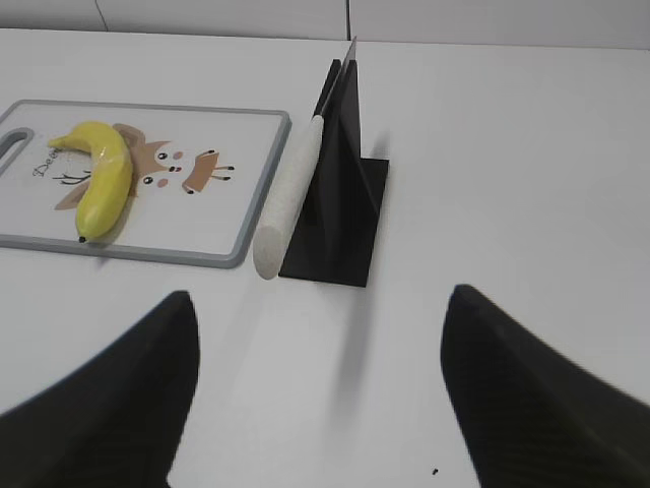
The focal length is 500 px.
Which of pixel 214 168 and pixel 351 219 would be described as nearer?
pixel 351 219

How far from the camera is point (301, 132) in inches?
22.17

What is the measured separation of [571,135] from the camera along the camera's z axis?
518mm

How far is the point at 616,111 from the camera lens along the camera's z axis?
53.7 centimetres

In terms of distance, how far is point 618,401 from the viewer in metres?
0.073

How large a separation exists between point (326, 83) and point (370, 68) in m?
0.253

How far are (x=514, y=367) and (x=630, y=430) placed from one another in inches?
0.81

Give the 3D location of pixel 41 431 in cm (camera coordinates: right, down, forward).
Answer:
(-3.8, 2.8, 6.7)

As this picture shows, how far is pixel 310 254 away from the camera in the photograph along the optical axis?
1.325 feet

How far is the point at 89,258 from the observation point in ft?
1.549

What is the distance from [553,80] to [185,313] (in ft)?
1.923

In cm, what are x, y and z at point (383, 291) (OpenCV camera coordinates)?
(4.7, 5.5, 41.7)

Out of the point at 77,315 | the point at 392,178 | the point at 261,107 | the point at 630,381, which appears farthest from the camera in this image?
the point at 261,107

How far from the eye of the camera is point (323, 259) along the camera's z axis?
0.407m

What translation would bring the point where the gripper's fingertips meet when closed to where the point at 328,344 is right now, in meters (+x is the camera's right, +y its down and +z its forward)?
(0.002, 0.068, 0.270)

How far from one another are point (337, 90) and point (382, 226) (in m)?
0.135

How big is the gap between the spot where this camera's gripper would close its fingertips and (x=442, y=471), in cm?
25.6

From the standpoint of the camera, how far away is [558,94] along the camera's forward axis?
0.565 metres

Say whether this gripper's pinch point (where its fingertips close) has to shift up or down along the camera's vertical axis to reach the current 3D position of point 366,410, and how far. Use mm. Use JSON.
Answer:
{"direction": "down", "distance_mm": 106}

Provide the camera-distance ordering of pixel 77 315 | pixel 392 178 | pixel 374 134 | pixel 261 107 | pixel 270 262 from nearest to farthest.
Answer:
pixel 270 262 → pixel 77 315 → pixel 392 178 → pixel 374 134 → pixel 261 107

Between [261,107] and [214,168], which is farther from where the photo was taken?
[261,107]

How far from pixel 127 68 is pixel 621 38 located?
63.0 cm

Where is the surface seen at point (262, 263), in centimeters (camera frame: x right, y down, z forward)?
(-3.6, 2.2, 28.1)

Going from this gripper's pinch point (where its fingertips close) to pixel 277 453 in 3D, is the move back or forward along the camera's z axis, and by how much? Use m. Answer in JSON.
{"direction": "forward", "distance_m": 0.221}

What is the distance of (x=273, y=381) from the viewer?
37.6 centimetres

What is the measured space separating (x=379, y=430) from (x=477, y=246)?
0.595ft

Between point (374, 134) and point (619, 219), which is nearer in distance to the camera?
point (619, 219)
